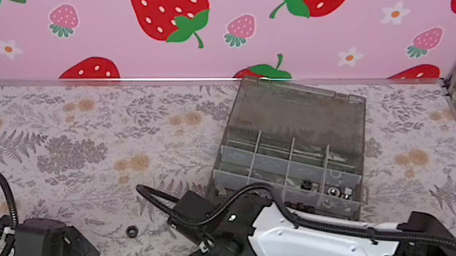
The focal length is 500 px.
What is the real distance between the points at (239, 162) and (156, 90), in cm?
30.3
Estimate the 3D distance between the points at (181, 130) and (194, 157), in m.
0.081
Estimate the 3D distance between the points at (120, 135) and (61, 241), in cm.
48.3
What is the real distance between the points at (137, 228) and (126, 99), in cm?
35.5
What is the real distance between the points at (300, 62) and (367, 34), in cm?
16.6
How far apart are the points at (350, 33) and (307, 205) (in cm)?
44.2
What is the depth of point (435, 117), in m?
1.172
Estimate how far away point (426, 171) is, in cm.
107.3
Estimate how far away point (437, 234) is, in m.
0.508
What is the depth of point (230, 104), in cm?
117.9
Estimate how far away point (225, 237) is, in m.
0.636
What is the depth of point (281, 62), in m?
1.229
